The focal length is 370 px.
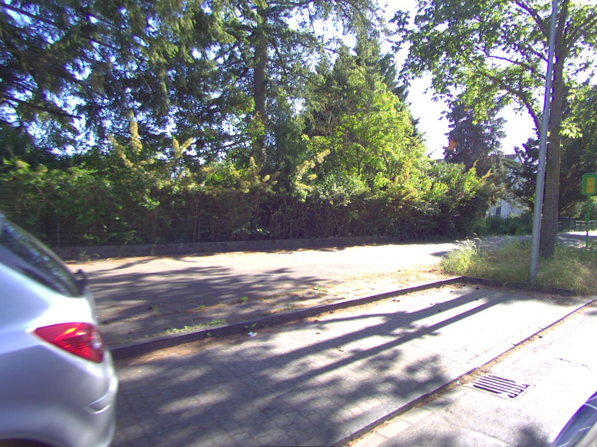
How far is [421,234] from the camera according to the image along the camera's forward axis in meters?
15.7

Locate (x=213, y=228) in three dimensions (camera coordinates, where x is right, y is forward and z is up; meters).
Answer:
(-2.54, 11.04, -0.14)

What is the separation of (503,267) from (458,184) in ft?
37.1

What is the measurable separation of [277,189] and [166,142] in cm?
400

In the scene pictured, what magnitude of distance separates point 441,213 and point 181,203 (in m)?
11.0

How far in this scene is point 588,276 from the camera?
7823mm

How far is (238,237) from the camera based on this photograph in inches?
406

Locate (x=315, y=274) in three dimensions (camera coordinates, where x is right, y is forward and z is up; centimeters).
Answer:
(31, 706, -93)

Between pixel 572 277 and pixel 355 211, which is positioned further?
pixel 355 211

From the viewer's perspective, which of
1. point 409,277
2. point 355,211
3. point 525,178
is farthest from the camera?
point 525,178

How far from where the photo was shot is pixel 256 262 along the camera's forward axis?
311 inches

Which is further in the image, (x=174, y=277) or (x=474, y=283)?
(x=474, y=283)

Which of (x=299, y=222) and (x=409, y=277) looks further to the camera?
(x=299, y=222)

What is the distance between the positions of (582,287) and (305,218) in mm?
7129

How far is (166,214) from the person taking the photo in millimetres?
10226

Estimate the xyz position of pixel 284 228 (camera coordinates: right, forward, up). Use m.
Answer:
(-0.42, 11.26, -0.15)

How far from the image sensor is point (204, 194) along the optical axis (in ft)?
33.6

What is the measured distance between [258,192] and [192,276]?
457 centimetres

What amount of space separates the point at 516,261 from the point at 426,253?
3039mm

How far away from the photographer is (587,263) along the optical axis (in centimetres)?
830

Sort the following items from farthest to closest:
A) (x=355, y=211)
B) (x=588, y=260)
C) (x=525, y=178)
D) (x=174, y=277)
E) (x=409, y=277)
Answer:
(x=525, y=178) > (x=355, y=211) > (x=588, y=260) > (x=409, y=277) > (x=174, y=277)

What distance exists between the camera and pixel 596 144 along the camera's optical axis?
20142 millimetres

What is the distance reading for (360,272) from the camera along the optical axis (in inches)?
296
